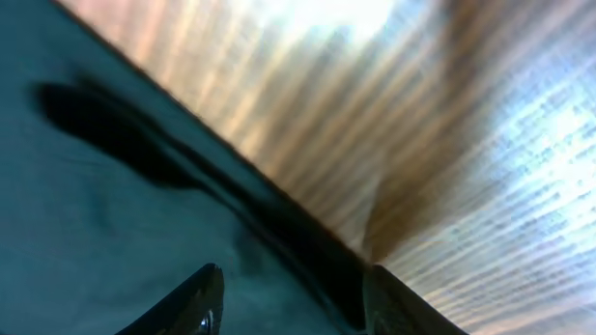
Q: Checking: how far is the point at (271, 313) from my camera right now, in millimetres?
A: 131
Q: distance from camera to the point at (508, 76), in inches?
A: 2.4
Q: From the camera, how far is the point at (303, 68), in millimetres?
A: 74
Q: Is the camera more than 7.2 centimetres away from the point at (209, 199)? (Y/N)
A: Y
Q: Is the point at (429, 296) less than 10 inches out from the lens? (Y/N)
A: Y
